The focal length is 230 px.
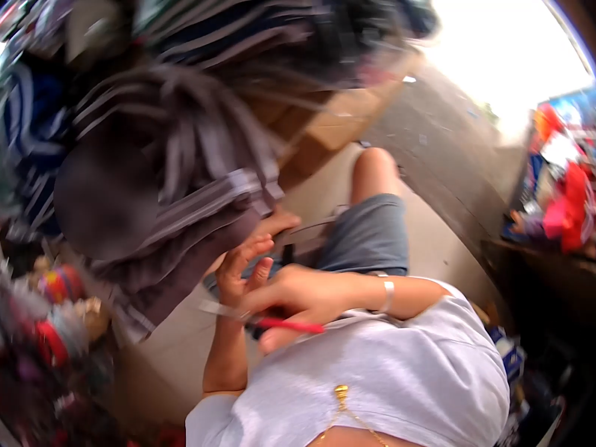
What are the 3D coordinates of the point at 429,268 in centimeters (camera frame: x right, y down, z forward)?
(69.2, 23.1, 104.1)

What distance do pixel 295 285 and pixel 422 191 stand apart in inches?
39.89

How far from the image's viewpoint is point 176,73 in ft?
0.605

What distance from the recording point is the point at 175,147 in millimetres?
208

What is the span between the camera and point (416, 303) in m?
0.274

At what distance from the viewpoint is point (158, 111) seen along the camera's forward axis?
20.5 centimetres

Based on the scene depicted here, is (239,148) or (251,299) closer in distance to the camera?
(251,299)

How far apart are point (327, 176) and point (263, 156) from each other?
79.6cm

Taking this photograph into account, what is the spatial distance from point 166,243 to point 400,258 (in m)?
0.472

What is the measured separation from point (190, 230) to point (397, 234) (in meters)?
0.434

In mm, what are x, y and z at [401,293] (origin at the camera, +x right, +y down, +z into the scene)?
(138, 91, 270)

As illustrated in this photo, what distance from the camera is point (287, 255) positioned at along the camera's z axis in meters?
0.592

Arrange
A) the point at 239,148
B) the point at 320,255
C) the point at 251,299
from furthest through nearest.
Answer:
the point at 320,255 → the point at 239,148 → the point at 251,299

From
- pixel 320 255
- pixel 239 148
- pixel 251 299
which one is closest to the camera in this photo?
pixel 251 299

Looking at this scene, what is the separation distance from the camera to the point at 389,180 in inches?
21.24

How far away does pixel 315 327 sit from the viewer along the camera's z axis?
0.218 metres

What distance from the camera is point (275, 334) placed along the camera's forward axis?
0.191 m

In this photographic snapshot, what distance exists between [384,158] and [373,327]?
442 mm

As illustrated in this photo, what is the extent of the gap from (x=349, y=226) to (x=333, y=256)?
0.242 feet

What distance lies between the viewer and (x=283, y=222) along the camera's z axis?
0.872 meters

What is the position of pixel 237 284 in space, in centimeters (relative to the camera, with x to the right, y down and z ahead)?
(-7.6, 7.8, 27.7)
